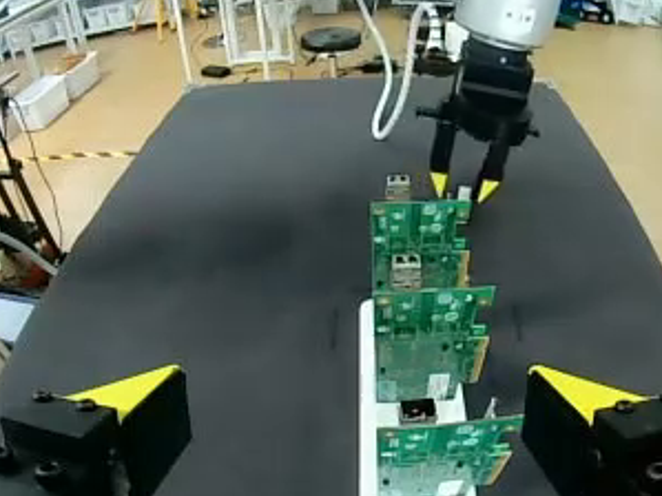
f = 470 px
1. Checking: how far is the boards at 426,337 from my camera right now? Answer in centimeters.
26.2 cm
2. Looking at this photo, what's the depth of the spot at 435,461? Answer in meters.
0.212 m
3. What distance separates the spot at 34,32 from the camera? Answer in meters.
3.835 m
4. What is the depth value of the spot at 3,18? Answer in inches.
92.6 in
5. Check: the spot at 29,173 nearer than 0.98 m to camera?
no
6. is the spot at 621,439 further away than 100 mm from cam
no
